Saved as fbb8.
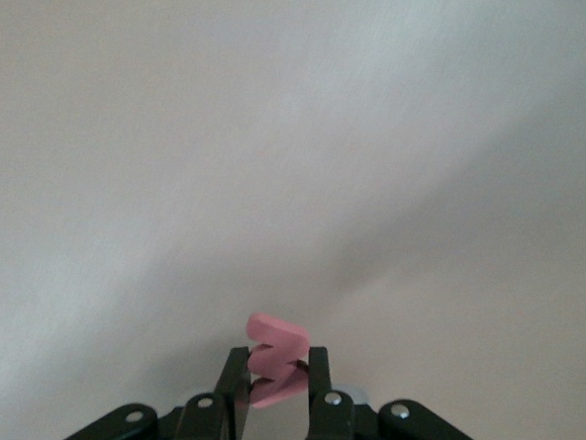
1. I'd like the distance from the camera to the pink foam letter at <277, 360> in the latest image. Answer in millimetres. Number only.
148
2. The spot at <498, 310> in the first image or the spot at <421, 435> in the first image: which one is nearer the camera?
spot at <421, 435> in the first image
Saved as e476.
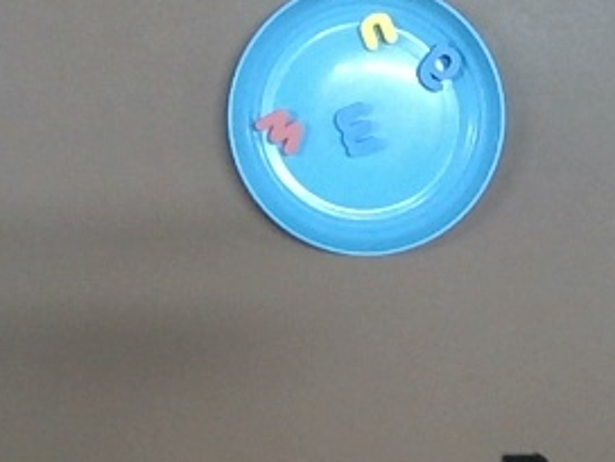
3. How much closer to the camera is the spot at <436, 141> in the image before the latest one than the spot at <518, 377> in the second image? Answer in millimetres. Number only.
441
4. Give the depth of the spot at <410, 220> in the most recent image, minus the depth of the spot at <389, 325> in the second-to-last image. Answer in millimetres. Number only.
396
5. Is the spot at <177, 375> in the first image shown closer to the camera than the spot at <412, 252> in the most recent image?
Yes
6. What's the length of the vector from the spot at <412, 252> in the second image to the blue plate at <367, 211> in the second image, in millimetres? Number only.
48
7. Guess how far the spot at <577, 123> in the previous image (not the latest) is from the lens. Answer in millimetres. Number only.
230
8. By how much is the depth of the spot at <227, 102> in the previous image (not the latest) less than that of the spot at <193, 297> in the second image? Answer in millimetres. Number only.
435
